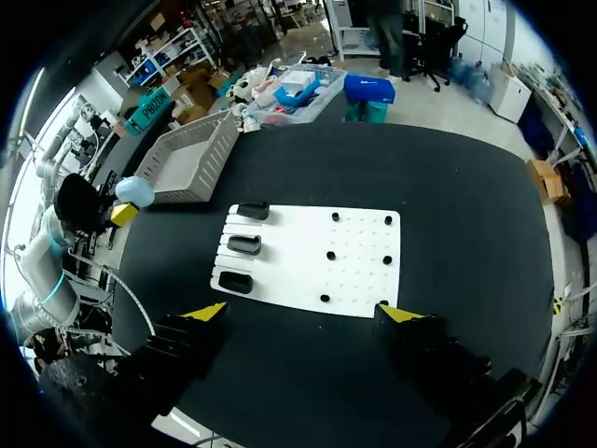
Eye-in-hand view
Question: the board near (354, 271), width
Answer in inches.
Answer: 6.3in

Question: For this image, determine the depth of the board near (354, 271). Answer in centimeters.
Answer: 26.6cm

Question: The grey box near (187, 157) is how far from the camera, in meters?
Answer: 0.499m

